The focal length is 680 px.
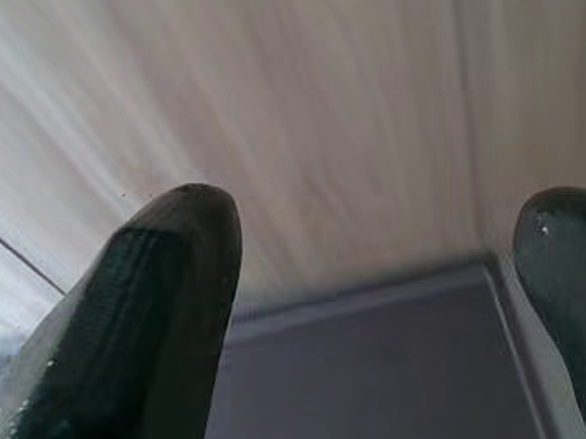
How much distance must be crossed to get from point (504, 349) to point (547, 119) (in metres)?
0.31

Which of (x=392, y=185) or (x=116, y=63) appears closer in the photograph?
(x=116, y=63)

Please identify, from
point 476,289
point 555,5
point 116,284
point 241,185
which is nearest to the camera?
point 116,284

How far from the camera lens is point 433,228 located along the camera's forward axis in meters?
0.78

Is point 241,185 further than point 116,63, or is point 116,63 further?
point 241,185

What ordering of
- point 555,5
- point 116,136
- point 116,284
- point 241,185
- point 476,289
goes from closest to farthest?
point 116,284, point 555,5, point 116,136, point 241,185, point 476,289

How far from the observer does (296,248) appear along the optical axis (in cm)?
81.2

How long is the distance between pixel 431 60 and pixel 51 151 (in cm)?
36.5

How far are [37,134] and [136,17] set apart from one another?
0.18 metres

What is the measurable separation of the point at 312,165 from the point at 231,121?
10.5 cm

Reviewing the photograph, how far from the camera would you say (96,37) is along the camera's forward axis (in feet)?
1.71

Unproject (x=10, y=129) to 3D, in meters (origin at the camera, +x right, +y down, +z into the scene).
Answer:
(-0.257, -0.084, 0.614)

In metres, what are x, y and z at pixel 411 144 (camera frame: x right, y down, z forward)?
(0.116, -0.076, 0.645)

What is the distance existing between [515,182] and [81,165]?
1.485 ft

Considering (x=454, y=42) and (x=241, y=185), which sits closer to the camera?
(x=454, y=42)

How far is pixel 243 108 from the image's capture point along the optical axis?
23.36 inches

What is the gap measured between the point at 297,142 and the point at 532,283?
549mm

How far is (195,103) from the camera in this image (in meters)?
0.59

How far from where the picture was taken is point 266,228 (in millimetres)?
770

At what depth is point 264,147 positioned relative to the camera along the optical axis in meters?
0.64

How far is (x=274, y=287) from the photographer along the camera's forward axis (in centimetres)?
89.7

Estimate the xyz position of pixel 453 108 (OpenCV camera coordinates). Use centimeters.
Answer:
(14.7, -10.5, 59.9)

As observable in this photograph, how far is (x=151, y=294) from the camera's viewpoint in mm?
66
